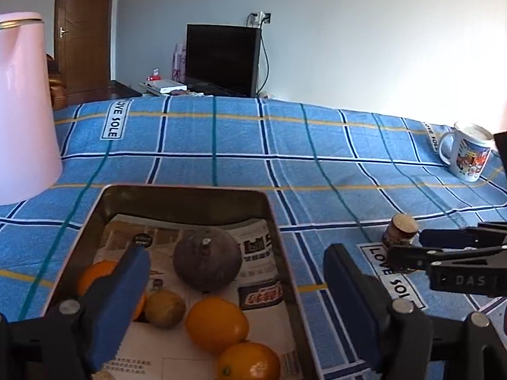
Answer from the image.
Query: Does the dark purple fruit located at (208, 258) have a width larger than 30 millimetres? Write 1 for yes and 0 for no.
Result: 1
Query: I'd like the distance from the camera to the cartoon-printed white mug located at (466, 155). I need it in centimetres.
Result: 42.5
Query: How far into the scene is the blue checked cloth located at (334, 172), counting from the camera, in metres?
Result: 0.413
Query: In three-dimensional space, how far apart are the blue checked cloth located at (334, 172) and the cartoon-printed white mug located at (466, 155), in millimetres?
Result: 297
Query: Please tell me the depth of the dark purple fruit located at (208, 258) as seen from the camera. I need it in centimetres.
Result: 18.9
